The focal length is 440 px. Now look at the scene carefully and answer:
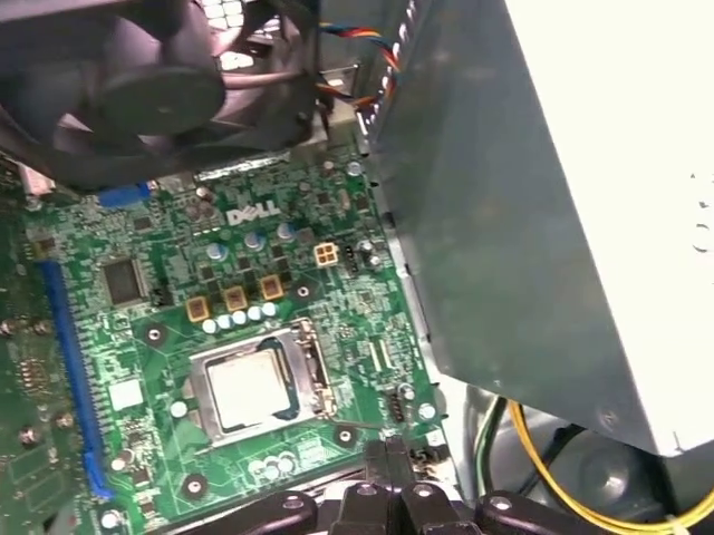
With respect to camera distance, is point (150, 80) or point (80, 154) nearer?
point (150, 80)

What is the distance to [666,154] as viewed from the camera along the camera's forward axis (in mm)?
99

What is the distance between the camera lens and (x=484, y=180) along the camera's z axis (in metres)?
0.132

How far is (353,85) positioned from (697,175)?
0.153 m

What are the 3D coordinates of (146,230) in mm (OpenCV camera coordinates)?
(-106, -21, 220)

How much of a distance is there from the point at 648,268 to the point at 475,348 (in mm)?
90

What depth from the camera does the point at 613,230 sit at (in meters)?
0.095

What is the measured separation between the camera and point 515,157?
11.2 centimetres

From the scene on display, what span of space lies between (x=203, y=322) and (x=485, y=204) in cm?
14.9

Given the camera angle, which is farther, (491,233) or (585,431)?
(585,431)

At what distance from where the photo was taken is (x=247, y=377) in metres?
0.213

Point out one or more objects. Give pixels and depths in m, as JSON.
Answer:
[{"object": "motherboard", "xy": [169, 324], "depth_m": 0.217}, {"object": "cpu", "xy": [249, 394], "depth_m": 0.212}]

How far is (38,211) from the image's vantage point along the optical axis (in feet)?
0.704

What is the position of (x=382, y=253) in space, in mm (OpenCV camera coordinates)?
(13, -10, 234)

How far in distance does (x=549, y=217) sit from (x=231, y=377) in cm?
16.4

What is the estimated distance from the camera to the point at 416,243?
21.6cm

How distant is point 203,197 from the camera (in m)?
0.218

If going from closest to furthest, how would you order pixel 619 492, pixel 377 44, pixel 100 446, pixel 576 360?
pixel 576 360, pixel 377 44, pixel 100 446, pixel 619 492
